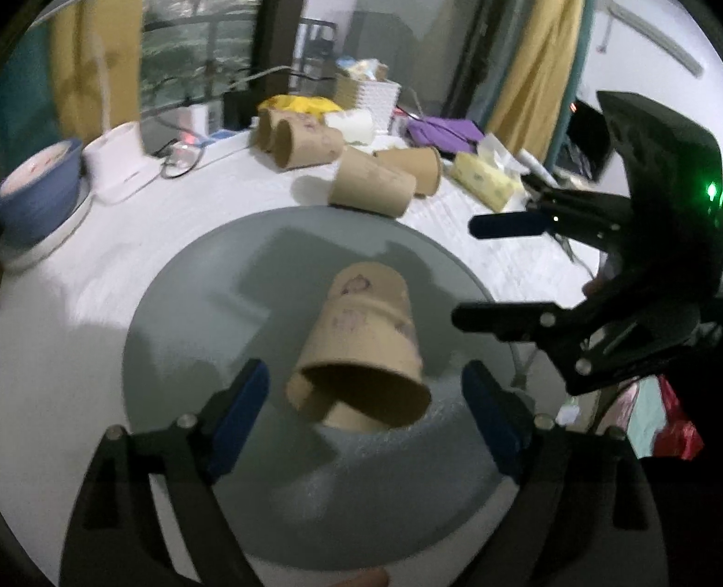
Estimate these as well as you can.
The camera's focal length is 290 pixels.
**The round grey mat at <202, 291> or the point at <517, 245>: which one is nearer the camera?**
The round grey mat at <202, 291>

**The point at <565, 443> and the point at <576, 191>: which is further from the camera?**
The point at <576, 191>

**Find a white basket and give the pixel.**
<369, 92>

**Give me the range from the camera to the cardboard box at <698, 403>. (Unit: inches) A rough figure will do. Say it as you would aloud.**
Cardboard box not found

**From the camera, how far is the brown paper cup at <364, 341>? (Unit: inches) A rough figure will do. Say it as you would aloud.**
Five inches

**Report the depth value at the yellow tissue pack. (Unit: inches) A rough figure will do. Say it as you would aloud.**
Fifteen inches

